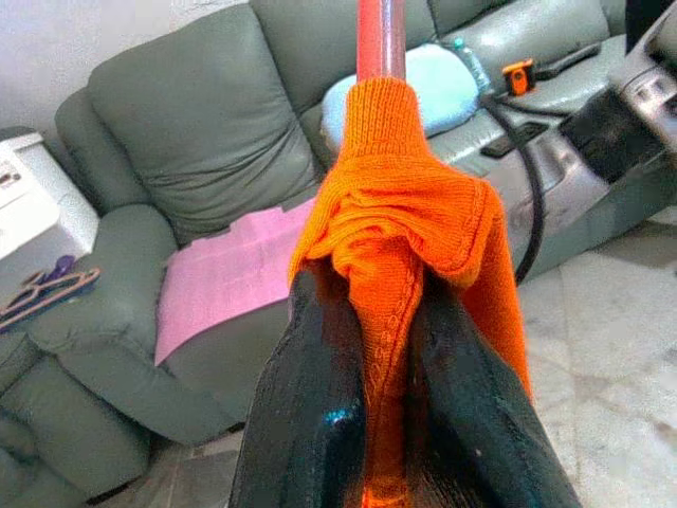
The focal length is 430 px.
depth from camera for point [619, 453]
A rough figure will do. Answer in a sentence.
The depth is 34 inches.
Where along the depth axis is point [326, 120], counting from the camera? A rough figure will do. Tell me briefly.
Looks like 51 inches.
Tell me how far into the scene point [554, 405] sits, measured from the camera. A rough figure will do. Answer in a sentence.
The depth is 38 inches.
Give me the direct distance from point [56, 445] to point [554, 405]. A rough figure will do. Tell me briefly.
46 inches
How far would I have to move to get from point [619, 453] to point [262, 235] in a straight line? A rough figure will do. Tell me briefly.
Around 37 inches, point to point.
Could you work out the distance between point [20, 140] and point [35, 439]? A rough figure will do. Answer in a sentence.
It's about 28 inches.
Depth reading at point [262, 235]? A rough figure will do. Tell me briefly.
Looks like 45 inches.
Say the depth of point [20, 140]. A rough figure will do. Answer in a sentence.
It's 41 inches away.
